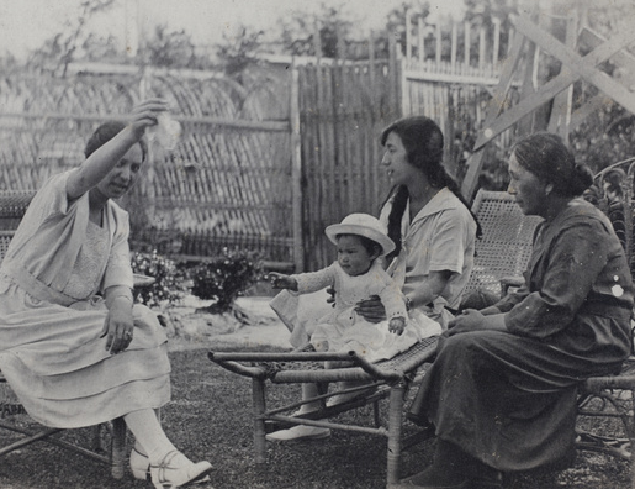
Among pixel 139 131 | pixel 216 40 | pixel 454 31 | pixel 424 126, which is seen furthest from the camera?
pixel 216 40

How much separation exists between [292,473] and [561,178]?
1732 mm

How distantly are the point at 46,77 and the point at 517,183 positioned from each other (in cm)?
719

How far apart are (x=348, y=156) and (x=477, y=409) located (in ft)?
18.2

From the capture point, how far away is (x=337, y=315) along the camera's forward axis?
4.09 metres

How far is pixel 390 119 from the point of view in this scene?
27.2ft

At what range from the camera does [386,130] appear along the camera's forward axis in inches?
171

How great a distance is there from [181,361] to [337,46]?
14.8 ft

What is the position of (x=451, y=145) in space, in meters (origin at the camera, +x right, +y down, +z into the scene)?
(1.42, -1.05, 8.91)

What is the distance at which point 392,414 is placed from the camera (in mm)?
3445

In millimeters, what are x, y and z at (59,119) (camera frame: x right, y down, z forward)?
(-2843, -1382, 9385)

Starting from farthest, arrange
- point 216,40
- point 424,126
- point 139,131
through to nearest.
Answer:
point 216,40 > point 424,126 > point 139,131

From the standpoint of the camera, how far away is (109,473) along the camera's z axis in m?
3.76

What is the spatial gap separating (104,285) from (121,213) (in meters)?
0.37

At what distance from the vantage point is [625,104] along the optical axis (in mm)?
6053

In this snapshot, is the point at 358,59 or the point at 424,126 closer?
the point at 424,126

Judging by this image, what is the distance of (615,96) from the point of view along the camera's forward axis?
6096 millimetres

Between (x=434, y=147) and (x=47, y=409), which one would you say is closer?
(x=47, y=409)

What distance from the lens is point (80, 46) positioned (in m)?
9.35

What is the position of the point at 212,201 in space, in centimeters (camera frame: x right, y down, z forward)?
(-117, -48, 946)

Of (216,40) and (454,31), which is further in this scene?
(216,40)

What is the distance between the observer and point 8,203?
15.5ft

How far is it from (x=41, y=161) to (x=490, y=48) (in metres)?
5.21
